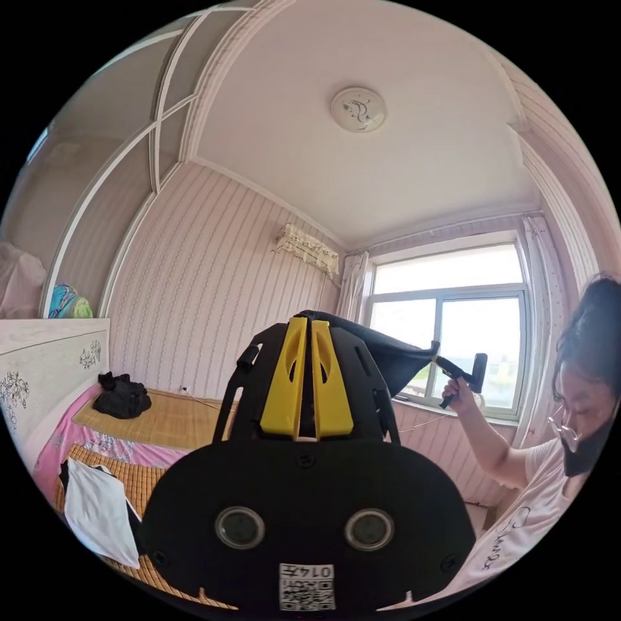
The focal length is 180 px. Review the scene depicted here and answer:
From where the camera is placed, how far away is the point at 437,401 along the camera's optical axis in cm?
155.2

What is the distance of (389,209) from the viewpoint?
218.9 cm

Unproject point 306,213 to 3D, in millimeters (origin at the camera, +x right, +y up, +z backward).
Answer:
(-139, 1602, -2594)

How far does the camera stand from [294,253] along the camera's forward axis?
8.072 feet

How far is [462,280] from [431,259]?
622 millimetres

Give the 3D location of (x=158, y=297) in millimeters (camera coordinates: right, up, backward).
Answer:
(-1602, 195, -1446)

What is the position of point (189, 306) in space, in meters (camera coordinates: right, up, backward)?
(-1.327, 0.100, -1.667)

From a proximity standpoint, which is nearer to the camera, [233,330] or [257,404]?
[257,404]

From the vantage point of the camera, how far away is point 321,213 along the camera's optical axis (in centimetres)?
254.6

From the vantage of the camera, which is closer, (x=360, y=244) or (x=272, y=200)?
(x=272, y=200)

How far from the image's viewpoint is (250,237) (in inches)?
82.79

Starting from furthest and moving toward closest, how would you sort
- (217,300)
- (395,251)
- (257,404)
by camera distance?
(395,251) > (217,300) > (257,404)

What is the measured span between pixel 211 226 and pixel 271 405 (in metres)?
2.364

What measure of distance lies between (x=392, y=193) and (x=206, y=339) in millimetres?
2851

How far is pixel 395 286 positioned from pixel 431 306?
691mm

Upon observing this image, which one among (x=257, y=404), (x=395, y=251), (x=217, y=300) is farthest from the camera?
(x=395, y=251)

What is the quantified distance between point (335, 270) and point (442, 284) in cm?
161.2

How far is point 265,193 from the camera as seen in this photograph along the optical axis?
87.11 inches

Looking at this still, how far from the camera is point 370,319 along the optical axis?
9.057 feet

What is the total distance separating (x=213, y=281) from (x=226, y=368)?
39.33 inches

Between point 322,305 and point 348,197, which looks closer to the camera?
point 348,197

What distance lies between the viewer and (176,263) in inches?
61.45

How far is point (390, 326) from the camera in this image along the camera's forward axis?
2456 millimetres
